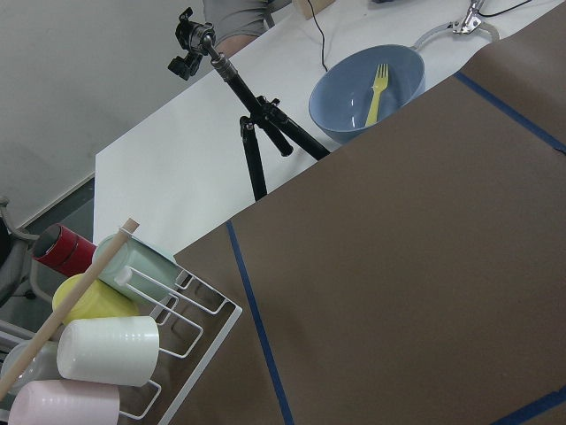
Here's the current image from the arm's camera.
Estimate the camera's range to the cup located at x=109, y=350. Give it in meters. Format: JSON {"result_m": 0.42}
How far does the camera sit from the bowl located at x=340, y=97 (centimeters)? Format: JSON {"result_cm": 74}
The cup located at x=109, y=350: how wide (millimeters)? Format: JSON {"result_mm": 65}
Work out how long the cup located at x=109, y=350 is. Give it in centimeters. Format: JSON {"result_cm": 10}
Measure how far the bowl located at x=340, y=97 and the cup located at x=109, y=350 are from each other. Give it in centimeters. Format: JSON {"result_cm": 55}
